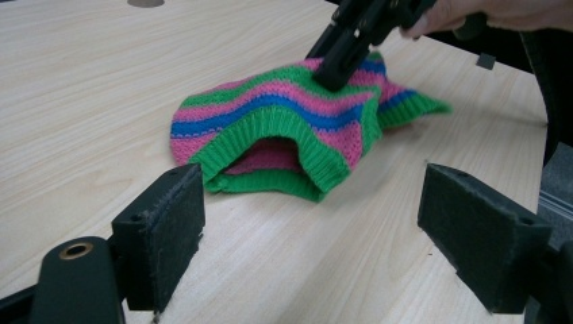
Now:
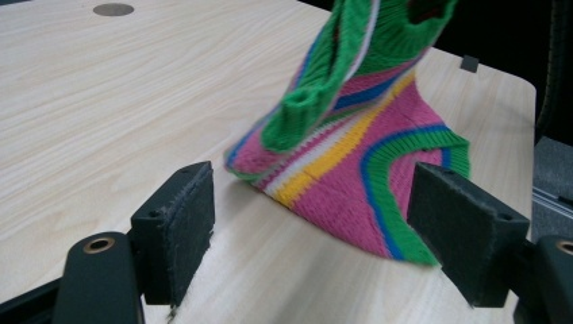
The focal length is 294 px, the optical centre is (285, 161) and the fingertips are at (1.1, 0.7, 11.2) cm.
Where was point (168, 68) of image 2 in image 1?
[195, 54]
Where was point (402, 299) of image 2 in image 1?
[407, 262]
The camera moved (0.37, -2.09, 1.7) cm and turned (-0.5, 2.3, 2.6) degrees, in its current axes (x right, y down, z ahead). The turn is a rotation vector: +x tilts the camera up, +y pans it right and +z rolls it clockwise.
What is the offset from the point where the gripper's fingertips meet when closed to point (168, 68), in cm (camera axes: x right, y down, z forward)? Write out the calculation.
Same point in image 1: (195, 54)
Lens distortion: small
Without the rotation = (195, 54) rotated by (0.5, -2.3, -2.6) degrees = (177, 54)
Shift in y = 54 - 68 = -14 px
Pixels from centre = 54 - 161 = -107 px
Depth = (focal length * move down - pixels from centre * move ahead) / shift = (294 * (-2.09) - (-107) * 1.7) / (-14) = (-614.46 - (-181.9)) / (-14) = -432.56 / (-14) = 30.9 cm
Right of the camera: about -12.4 cm
Down from the camera: about -9.9 cm
Offset = (right, down, depth) - fingertips = (-12.4, -9.9, 30.9) - (1.1, 0.7, 11.2) = (-13.5, -10.6, 19.7) cm
Between the fingers? no
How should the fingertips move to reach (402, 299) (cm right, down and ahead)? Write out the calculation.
Same point in image 1: (407, 262)
Lens distortion: small
Without the rotation = (407, 262) rotated by (0.5, -2.3, -2.6) degrees = (397, 252)
Shift in y = 252 - 299 = -47 px
Pixels from centre = 252 - 161 = 91 px
Depth = (focal length * move down - pixels from centre * move ahead) / shift = (294 * (-2.09) - 91 * 1.7) / (-47) = (-614.46 - 154.7) / (-47) = -769.16 / (-47) = 16.4 cm
Right of the camera = (x - centre x) * depth / focal length = (402 - 285) * 16.4 / 294 = 6.5 cm
Down from the camera = (y - centre y) * depth / focal length = (299 - 161) * 16.4 / 294 = 7.7 cm
Offset = (right, down, depth) - fingertips = (6.5, 7.7, 16.4) - (1.1, 0.7, 11.2) = (5.4, 7.0, 5.2) cm
Between the fingers? no
